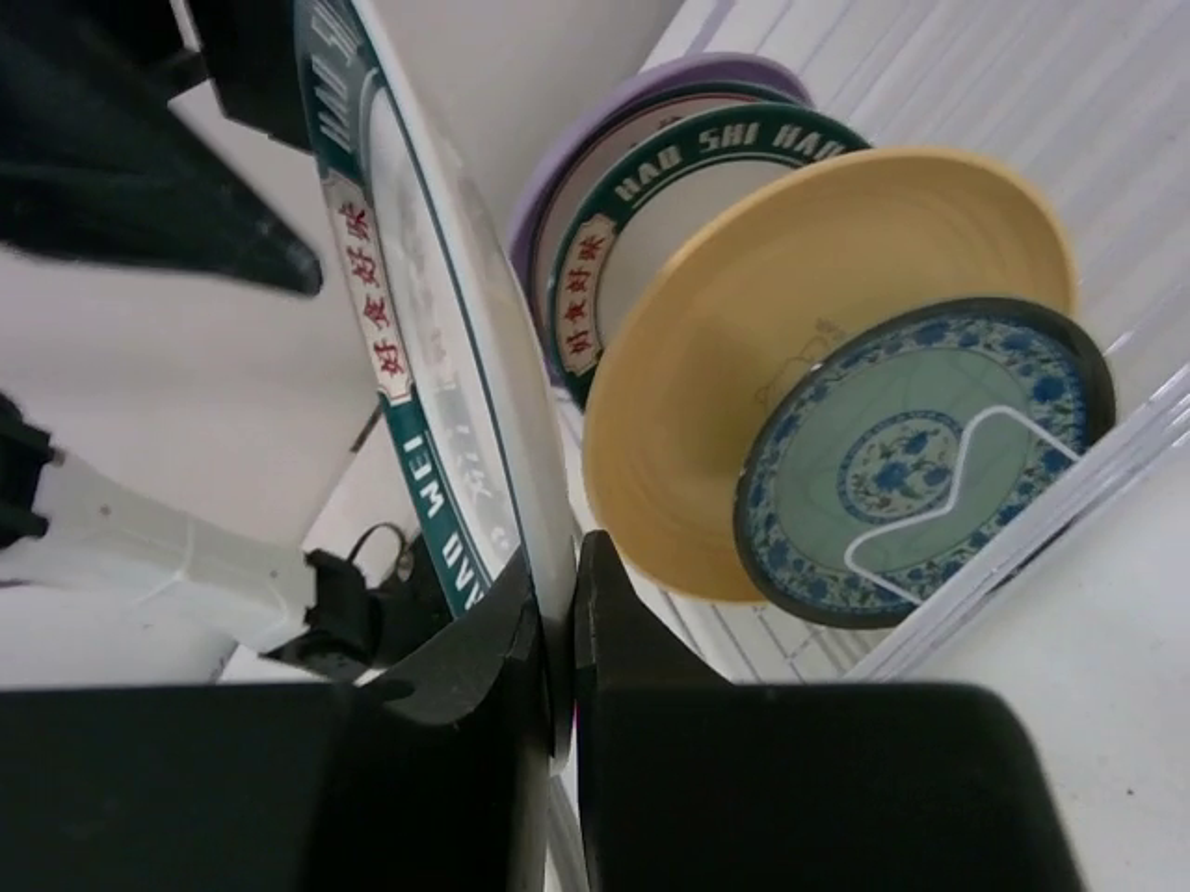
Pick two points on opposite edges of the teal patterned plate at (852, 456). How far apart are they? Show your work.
Physical span ≈ 14.3 cm
Opposite edges: (759, 587), (1053, 312)
Span in pixels = √((1053 − 759)² + (587 − 312)²) = 403 px
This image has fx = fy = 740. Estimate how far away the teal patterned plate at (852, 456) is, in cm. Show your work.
Distance from the camera = focal length × physical span / span in pixels = 740 × 14.3 / 403 = 26.3 cm
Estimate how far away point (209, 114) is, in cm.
59.7
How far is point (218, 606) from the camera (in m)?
0.479
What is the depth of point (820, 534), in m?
0.287
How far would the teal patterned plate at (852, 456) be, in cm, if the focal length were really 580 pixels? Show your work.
Distance from the camera = focal length × physical span / span in pixels = 580 × 14.3 / 403 = 20.6 cm
